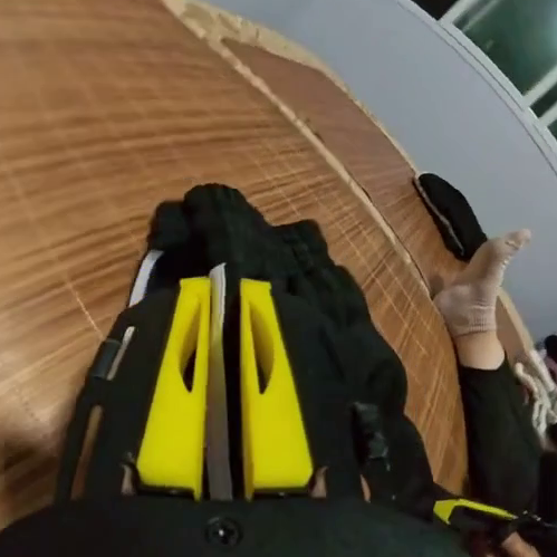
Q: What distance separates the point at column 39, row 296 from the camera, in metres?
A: about 0.200 m
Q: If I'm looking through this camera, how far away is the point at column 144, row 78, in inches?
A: about 17.1 in
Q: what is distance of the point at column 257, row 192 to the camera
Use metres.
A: about 0.451 m
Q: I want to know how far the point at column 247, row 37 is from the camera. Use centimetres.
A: about 92.5 cm
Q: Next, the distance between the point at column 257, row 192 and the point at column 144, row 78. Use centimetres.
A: about 28.2 cm
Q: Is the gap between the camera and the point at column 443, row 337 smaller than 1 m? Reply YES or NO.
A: YES
